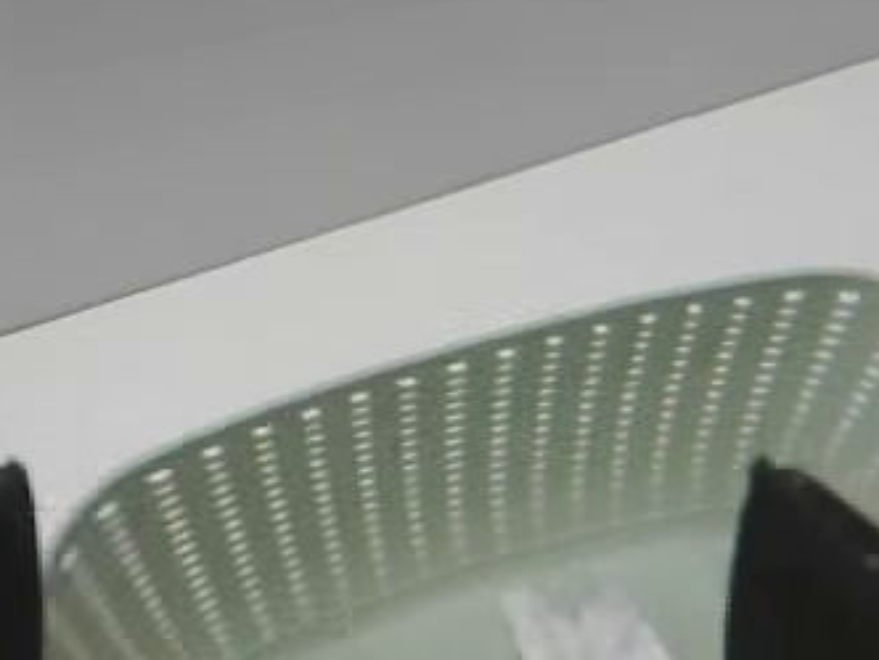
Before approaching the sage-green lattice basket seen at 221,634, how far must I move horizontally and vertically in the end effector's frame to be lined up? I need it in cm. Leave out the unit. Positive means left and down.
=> 3.9, 15.9
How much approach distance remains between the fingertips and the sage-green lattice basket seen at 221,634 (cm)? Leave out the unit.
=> 18.7
